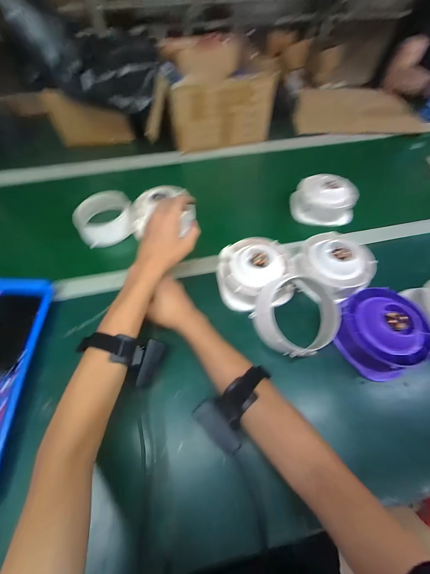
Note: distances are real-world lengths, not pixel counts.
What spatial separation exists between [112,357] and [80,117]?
27.14 inches

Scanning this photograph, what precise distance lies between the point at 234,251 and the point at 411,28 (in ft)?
5.133

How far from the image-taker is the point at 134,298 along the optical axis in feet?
1.040

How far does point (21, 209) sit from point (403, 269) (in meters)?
1.253

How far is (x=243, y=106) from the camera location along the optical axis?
646 mm

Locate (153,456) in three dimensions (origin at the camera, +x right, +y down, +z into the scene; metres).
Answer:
(-0.083, 0.232, 0.301)

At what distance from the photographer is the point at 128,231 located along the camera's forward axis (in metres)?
0.512

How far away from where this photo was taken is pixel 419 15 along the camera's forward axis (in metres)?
1.002

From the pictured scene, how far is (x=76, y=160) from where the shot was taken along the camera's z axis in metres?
0.803

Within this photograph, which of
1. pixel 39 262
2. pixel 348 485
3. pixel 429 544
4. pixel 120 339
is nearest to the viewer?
pixel 348 485

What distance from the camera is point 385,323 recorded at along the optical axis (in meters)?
0.327

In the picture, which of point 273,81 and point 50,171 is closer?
point 273,81

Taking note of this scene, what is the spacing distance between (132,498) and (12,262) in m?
0.859

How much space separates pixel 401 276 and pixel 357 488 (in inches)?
25.62

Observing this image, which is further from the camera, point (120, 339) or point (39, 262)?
point (39, 262)

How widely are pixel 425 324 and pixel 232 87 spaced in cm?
68.5

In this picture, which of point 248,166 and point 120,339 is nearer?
point 120,339

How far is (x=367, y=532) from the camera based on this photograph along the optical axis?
18.8cm

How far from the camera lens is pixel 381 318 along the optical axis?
0.331m

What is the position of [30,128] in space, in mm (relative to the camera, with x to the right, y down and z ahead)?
(-603, -518, 718)

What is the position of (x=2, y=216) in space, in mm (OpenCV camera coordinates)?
(-706, -232, 730)

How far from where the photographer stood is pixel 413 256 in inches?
23.87

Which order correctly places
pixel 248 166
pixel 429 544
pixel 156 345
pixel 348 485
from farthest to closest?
pixel 429 544
pixel 248 166
pixel 156 345
pixel 348 485
